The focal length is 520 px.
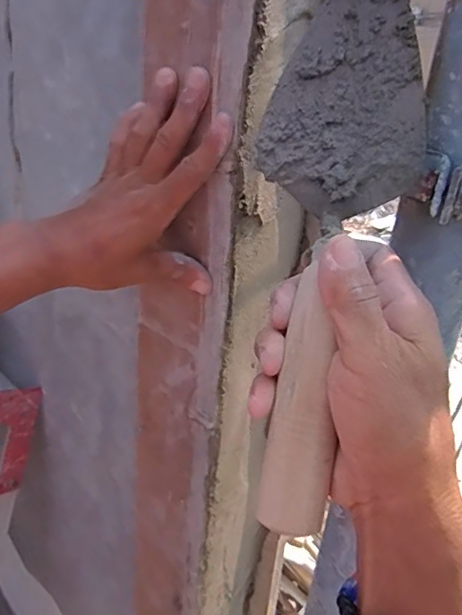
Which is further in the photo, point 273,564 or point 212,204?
point 273,564

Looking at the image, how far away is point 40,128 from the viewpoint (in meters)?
0.504

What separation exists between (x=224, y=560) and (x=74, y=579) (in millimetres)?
353

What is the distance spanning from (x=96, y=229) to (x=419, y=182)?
0.205 m

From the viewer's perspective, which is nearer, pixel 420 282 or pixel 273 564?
pixel 420 282

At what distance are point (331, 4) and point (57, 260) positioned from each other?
0.729ft

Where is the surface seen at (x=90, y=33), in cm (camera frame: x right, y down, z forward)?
(-11.5, -22.5, 41.7)

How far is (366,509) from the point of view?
0.219 metres

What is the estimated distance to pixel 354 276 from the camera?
22.0 centimetres

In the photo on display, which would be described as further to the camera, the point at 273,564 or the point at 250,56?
the point at 273,564

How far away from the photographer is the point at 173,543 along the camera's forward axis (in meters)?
0.529

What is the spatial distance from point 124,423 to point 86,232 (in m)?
0.266

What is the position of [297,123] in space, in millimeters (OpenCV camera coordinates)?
(36, -100, 276)

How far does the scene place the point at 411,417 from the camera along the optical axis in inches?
7.88

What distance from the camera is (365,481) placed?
215 millimetres

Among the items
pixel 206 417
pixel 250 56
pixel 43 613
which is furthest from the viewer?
pixel 43 613

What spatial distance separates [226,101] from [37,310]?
38.8 centimetres

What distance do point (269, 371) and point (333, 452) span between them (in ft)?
0.150

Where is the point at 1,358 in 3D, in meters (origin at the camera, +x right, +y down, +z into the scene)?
(-0.316, 0.070, 0.718)

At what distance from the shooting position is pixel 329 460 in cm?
23.1

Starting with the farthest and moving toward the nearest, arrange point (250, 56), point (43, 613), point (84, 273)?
point (43, 613)
point (84, 273)
point (250, 56)

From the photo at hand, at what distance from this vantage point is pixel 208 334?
0.408 metres

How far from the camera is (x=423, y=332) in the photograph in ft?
0.717
